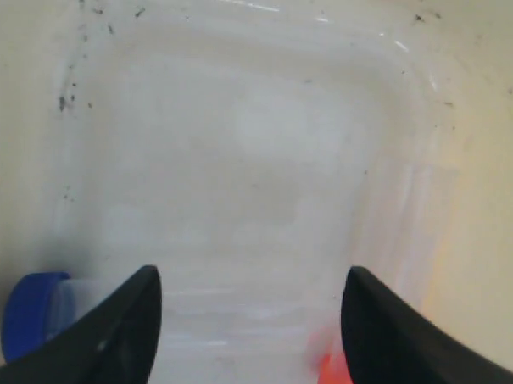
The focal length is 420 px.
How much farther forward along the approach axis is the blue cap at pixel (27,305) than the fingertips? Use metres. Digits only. 0.015
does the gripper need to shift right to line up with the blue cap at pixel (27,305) No.
